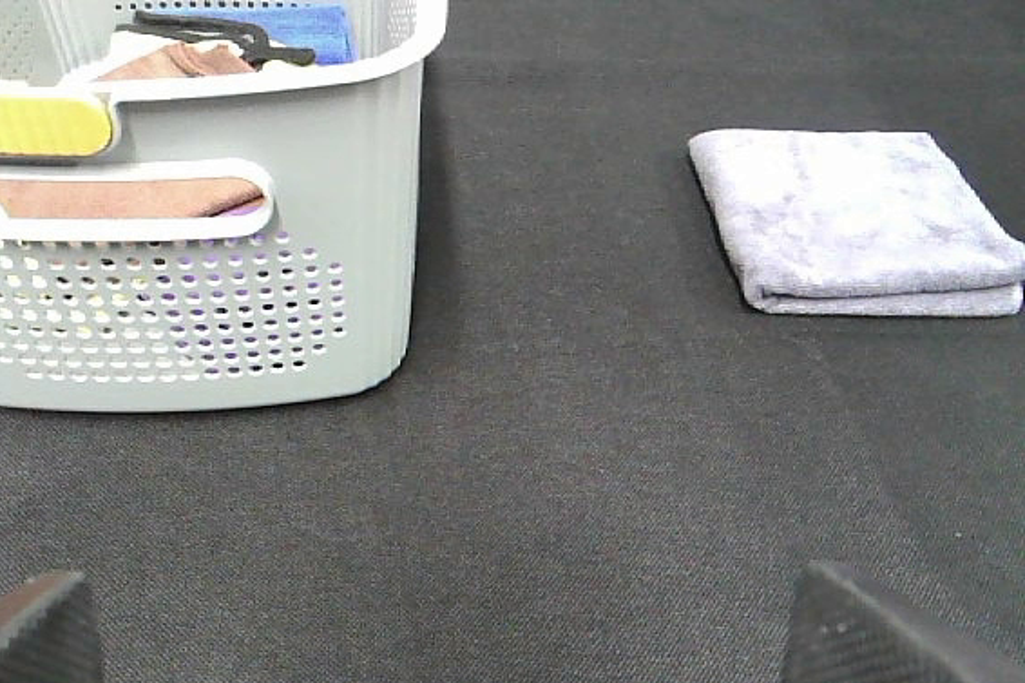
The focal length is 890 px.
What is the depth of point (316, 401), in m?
0.443
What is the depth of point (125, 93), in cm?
28.8
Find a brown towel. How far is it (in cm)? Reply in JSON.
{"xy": [194, 198], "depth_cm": 36.6}
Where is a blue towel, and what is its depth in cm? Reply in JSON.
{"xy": [330, 37], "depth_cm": 56.5}
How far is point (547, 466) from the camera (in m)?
0.423
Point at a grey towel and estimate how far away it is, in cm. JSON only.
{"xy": [837, 221], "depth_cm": 50.5}
